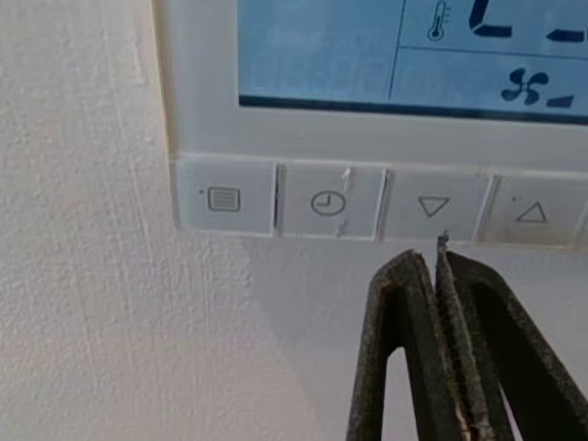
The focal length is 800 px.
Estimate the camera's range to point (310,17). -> Seen from the camera, point (310,17) lies at a depth of 9.5 centimetres.
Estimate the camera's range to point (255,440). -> Seen from the camera, point (255,440) lies at a depth of 19.6 centimetres.
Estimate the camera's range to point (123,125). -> Seen from the camera, point (123,125) lies at a depth of 13.4 centimetres.
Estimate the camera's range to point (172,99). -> Seen from the camera, point (172,99) lies at a depth of 10.4 centimetres.
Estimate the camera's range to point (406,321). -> Seen from the camera, point (406,321) lies at a depth of 11.1 centimetres.
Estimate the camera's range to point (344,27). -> Seen from the camera, point (344,27) lies at a depth of 9.6 centimetres.
